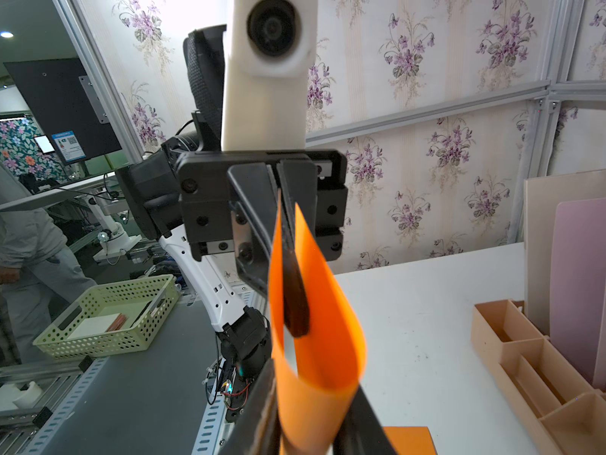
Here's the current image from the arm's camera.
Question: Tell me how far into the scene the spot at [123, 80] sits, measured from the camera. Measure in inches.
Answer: It's 24.0 inches away.

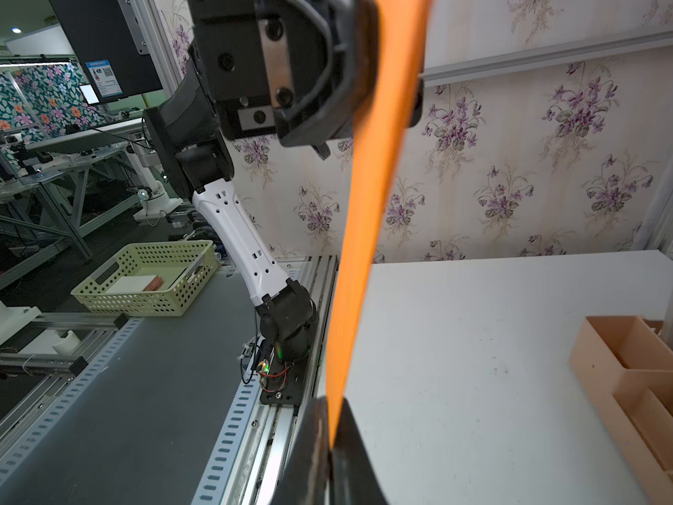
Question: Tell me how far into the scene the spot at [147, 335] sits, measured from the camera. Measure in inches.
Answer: It's 25.0 inches away.

